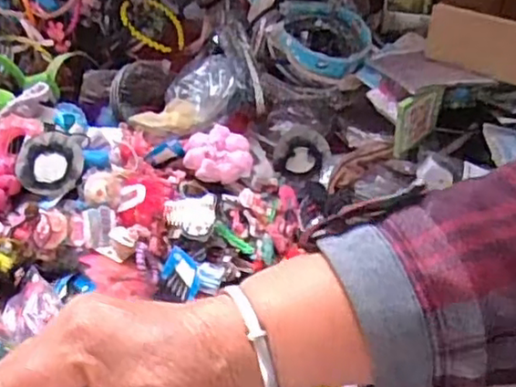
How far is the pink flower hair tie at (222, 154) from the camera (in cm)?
98.9
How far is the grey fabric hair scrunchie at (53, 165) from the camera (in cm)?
93.1
